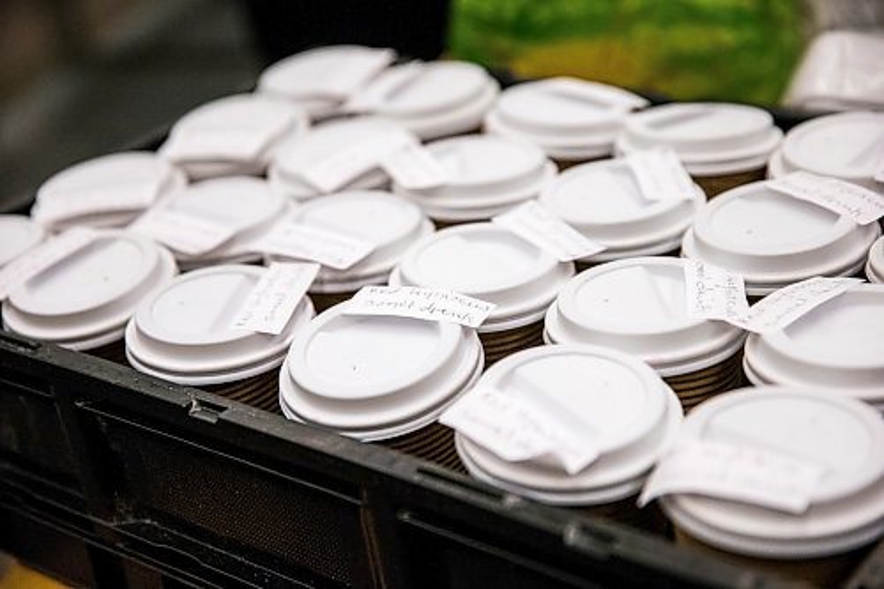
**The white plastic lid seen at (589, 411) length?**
Best guess, 9.0 cm.

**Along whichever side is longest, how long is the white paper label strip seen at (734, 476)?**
I'd guess 6.0 cm.

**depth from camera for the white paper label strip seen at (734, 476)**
It's 61.7 cm away.

